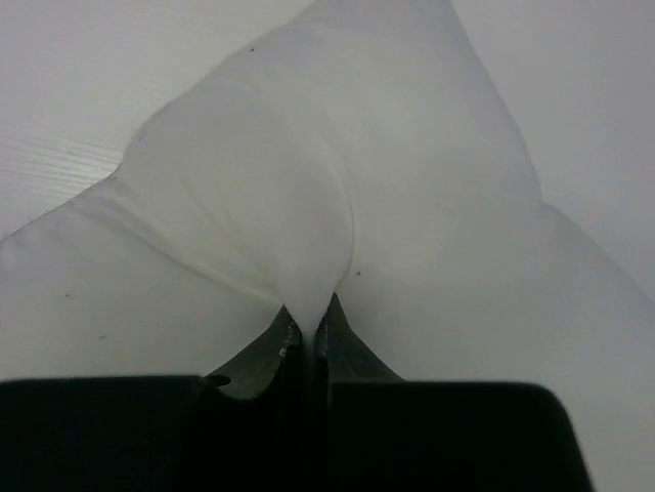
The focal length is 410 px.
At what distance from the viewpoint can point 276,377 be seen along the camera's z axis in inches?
2.96

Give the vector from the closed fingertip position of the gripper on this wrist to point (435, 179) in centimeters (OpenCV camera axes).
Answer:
(4.6, -4.6, 0.8)

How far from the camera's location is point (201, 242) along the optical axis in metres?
0.15

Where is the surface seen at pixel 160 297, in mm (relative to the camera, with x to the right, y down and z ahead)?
(-61, 17, 145)

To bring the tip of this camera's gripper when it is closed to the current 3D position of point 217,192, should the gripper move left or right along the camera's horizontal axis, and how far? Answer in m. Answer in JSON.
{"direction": "left", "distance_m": 0.035}

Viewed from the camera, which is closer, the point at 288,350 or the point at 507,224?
the point at 288,350

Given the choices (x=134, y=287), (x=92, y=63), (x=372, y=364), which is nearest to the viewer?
(x=372, y=364)

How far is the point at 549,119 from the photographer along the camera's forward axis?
0.27m

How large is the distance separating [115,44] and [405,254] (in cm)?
21.4

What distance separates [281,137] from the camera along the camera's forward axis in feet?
0.48

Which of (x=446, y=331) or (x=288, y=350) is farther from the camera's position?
(x=446, y=331)

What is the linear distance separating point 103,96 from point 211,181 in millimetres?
146

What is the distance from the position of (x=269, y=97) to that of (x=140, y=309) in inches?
3.55

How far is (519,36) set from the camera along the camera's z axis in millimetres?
260

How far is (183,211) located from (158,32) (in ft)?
0.51

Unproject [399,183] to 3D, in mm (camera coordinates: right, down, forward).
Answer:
(27, -25, 153)

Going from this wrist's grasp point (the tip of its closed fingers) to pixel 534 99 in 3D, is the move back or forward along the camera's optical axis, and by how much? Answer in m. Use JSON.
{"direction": "forward", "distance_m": 0.119}

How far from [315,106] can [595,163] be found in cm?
22.9

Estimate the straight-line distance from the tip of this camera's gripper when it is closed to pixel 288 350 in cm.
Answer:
5.8

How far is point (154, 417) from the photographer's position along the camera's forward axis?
0.03 metres

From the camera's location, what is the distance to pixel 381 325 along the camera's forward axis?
0.16 m

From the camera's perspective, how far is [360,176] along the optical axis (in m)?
0.15

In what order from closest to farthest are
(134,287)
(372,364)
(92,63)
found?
1. (372,364)
2. (134,287)
3. (92,63)

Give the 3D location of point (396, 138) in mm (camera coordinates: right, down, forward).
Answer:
(26, -42, 154)

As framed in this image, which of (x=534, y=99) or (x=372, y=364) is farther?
(x=534, y=99)

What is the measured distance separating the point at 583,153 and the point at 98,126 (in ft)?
1.04

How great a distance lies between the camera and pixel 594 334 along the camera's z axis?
0.568 feet
